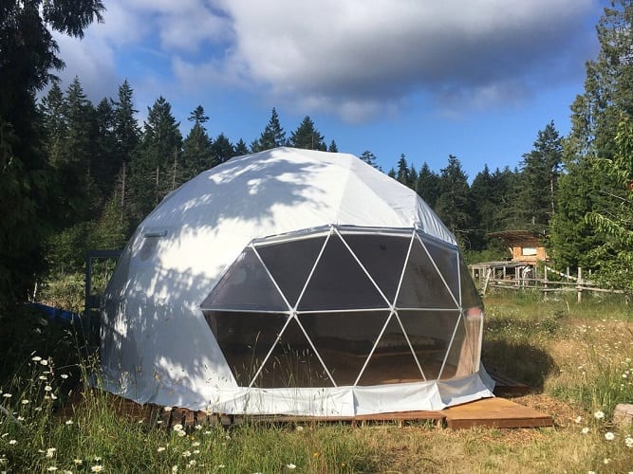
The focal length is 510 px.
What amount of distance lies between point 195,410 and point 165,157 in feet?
147

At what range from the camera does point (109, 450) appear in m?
3.89

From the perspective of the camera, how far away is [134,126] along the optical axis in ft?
175

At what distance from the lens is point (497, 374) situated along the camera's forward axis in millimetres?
8229

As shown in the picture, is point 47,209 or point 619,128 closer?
point 47,209

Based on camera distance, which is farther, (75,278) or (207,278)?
(75,278)

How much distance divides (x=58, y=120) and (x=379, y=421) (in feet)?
149

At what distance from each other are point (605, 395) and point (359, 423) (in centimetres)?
293

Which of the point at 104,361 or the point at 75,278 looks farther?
the point at 75,278

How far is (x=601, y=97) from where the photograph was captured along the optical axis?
3103 centimetres

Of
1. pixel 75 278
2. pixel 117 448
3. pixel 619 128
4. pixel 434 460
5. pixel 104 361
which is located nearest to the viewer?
pixel 117 448

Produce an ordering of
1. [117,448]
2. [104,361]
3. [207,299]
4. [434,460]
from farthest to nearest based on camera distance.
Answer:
[104,361]
[207,299]
[434,460]
[117,448]

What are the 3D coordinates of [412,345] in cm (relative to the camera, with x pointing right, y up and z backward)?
(120, -136, -646)

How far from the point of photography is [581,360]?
850 cm

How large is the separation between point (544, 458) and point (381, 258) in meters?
2.86

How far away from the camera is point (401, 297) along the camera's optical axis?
6.53 meters

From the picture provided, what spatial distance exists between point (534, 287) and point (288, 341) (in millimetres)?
17119

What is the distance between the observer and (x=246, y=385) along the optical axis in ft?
20.2

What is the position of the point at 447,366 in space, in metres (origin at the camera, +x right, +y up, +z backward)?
(1.72, -1.70, -6.80)

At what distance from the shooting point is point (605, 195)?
22.4 m

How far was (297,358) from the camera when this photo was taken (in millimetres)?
6113

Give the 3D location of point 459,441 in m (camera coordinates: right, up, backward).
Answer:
(1.51, -2.16, -5.46)

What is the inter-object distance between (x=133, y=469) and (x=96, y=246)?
18899 mm
